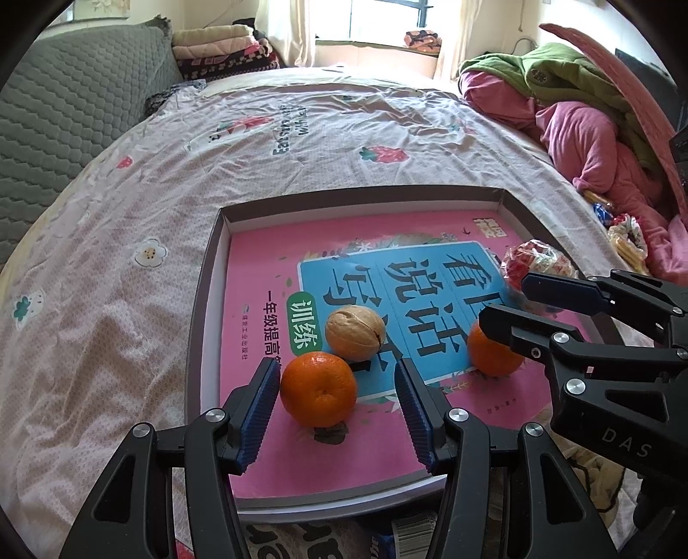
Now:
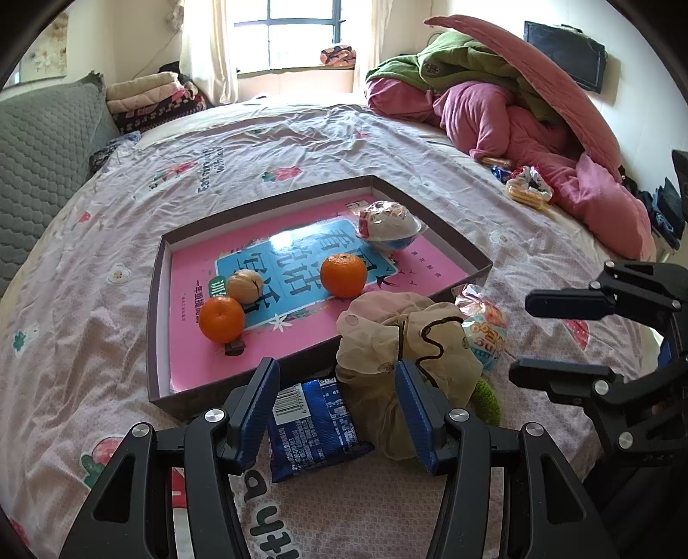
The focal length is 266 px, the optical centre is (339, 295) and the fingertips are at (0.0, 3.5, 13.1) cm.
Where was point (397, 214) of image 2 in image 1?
[568, 275]
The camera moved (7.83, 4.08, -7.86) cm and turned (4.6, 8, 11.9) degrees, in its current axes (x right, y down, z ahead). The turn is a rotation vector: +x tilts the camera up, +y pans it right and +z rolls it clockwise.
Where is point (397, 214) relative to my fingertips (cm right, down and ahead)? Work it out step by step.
In image 1: (568, 275)
Lens distortion: too large to triangulate
Depth by eye ≈ 23.3 cm
Right of the camera ≈ 5.3 cm
Down from the camera ≈ -7.4 cm
From the fingertips = (right, down, depth) - fingertips = (5.3, -7.4, 23.3) - (0.0, 3.5, 13.1) = (5.3, -10.9, 10.2) cm
Would closing now pinch that exact spot? no
